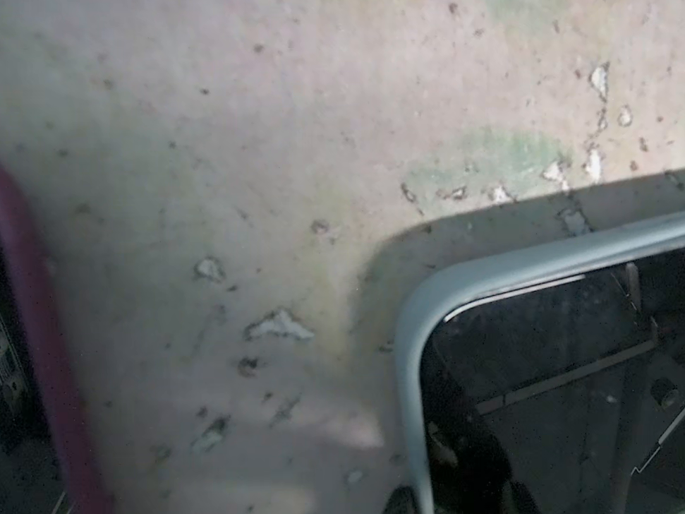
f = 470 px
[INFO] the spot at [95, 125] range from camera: 8 centimeters.
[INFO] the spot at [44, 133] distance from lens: 8 centimeters.
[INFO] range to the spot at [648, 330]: 9 centimeters.
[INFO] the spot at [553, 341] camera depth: 8 centimeters.
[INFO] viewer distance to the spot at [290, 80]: 8 centimeters.
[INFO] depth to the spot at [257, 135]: 8 centimeters.
